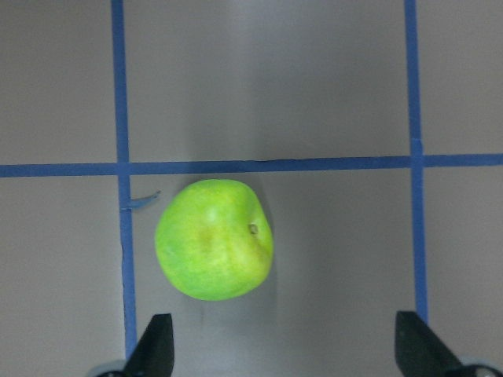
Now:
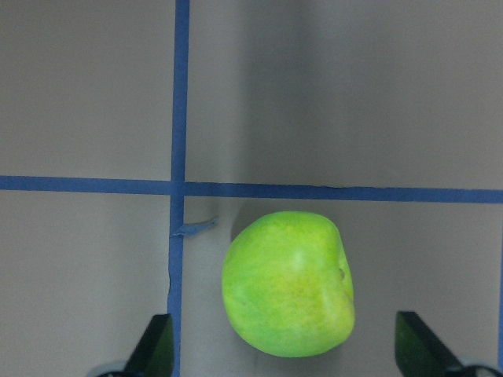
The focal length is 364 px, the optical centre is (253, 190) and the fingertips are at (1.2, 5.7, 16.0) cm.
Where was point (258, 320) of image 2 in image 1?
[180, 266]
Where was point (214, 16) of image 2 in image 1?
[146, 19]
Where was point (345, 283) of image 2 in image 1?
[260, 236]
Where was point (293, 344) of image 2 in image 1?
[210, 285]
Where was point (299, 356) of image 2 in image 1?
[222, 298]
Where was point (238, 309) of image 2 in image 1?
[165, 260]
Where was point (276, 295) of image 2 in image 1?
[191, 244]
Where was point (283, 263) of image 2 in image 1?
[196, 216]
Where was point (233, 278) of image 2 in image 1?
[161, 235]
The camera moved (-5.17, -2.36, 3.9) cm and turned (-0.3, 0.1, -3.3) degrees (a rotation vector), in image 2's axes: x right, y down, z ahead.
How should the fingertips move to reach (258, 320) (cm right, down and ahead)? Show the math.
Match in image 1: (180, 266)
Lens distortion: small
Without the rotation = (180, 266) rotated by (0.3, -0.1, 3.3) degrees = (175, 260)
Disparity in x = 175 - 258 = -83 px
Pixels from centre = 175 - 253 = -78 px
Depth = (focal length · move right - pixels from centre · move ahead) / disparity = (364 · (-5.17) - (-78) · 3.9) / (-83) = (-1881.88 - (-304.2)) / (-83) = -1577.68 / (-83) = 19.0 cm
Right of the camera = (x - centre x) · depth / focal length = (258 - 253) · 19.0 / 364 = 0.3 cm
Down from the camera = (y - centre y) · depth / focal length = (320 - 190) · 19.0 / 364 = 6.8 cm
From the fingertips = (right, down, depth) - fingertips = (0.3, 6.8, 19.0) - (1.2, 5.7, 16.0) = (-0.9, 1.1, 3.0) cm
Would closing now pinch that exact spot? no
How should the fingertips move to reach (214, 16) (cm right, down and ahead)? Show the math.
Match in image 1: (146, 19)
Lens distortion: small
Without the rotation = (146, 19) rotated by (0.3, -0.1, 3.3) degrees = (155, 11)
Disparity in x = 155 - 214 = -59 px
Pixels from centre = 155 - 253 = -98 px
Depth = (focal length · move right - pixels from centre · move ahead) / disparity = (364 · (-5.17) - (-98) · 3.9) / (-59) = (-1881.88 - (-382.2)) / (-59) = -1499.68 / (-59) = 25.4 cm
Right of the camera = (x - centre x) · depth / focal length = (214 - 253) · 25.4 / 364 = -2.7 cm
Down from the camera = (y - centre y) · depth / focal length = (16 - 190) · 25.4 / 364 = -12.1 cm
From the fingertips = (right, down, depth) - fingertips = (-2.7, -12.1, 25.4) - (1.2, 5.7, 16.0) = (-3.9, -17.8, 9.4) cm
Would closing now pinch that exact spot? no
